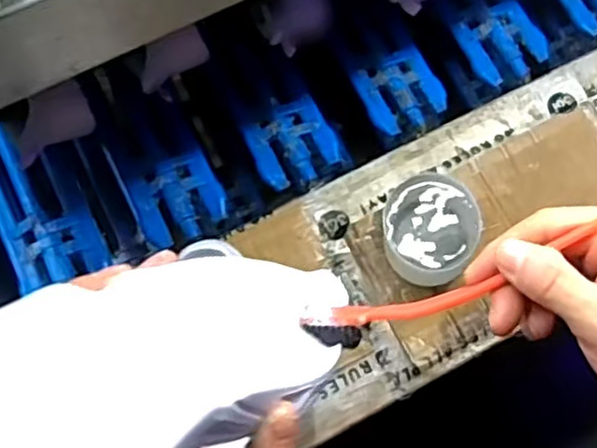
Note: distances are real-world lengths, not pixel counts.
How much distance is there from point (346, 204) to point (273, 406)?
1.478ft

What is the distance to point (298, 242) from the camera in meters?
0.73

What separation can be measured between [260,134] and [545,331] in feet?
1.75

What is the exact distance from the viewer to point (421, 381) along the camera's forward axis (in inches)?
26.80

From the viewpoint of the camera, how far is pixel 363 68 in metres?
0.82

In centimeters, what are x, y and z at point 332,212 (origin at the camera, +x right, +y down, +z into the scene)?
(4.0, -1.2, 73.7)

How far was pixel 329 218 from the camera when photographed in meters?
0.74

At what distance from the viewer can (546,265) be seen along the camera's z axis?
0.973ft

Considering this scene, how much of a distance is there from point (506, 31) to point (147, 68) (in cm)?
41.2

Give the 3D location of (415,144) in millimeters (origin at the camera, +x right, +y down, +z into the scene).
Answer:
(131, -87, 749)

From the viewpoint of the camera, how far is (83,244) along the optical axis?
0.81 meters

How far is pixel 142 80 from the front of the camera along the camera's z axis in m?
0.81

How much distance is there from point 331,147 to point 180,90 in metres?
0.37

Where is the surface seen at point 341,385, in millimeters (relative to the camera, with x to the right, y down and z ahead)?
(47, 160, 692)

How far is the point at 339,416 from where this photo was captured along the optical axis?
0.69 metres

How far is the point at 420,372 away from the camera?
2.233 feet
